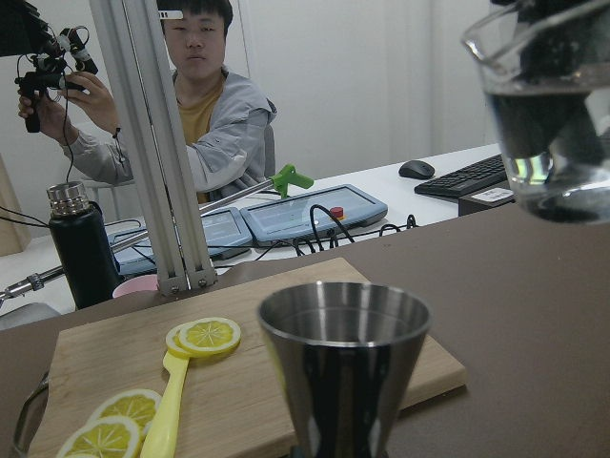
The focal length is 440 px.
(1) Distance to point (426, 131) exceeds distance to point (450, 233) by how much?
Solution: 187.7 cm
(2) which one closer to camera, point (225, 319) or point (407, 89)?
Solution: point (225, 319)
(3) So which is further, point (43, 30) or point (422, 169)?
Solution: point (422, 169)
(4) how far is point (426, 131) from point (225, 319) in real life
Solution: 230.1 cm
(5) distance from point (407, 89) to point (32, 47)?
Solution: 198.7 cm
